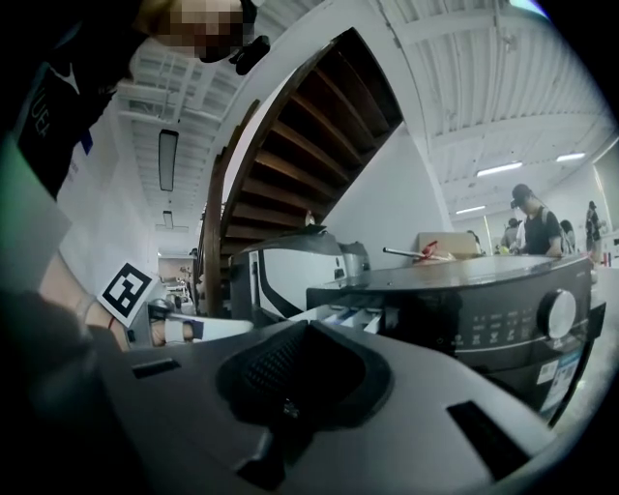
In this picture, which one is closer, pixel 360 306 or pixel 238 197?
pixel 360 306

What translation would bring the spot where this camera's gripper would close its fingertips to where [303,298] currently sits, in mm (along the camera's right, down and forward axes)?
(-24, 156, 489)

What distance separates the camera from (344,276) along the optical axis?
834 millimetres

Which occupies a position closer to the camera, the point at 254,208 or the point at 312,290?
the point at 312,290

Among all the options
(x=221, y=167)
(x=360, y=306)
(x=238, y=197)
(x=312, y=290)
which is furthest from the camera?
(x=221, y=167)

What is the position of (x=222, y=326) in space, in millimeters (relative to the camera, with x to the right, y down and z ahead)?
(-95, 84, 133)

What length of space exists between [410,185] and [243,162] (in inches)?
68.35

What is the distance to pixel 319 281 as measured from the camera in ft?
2.074

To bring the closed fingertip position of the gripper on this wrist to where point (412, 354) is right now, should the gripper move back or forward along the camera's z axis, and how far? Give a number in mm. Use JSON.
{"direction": "back", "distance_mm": 55}

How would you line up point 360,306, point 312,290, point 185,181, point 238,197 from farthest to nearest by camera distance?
point 185,181
point 238,197
point 312,290
point 360,306

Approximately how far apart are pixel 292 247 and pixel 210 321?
52.8 cm

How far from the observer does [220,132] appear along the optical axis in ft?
4.160

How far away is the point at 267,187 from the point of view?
1330 mm

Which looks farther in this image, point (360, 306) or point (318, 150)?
point (318, 150)

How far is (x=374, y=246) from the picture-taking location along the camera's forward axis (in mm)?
1653

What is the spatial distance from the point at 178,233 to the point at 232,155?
4225mm

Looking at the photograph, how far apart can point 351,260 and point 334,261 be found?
0.517m

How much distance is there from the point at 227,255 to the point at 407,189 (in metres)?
2.227

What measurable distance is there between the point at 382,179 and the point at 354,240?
32.74 inches

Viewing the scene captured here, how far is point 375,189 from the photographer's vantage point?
5.304 ft

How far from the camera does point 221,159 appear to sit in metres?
1.411

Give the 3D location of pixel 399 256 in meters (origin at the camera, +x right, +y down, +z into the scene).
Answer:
(1.000, 0.089, 1.480)

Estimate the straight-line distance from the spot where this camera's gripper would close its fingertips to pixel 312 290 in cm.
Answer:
24.8

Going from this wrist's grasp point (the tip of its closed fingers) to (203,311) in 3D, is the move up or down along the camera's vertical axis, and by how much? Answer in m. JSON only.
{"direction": "down", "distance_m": 0.678}

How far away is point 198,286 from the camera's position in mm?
1576

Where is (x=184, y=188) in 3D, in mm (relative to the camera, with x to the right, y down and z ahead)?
(-2404, -1158, 2146)

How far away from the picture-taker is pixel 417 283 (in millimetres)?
229
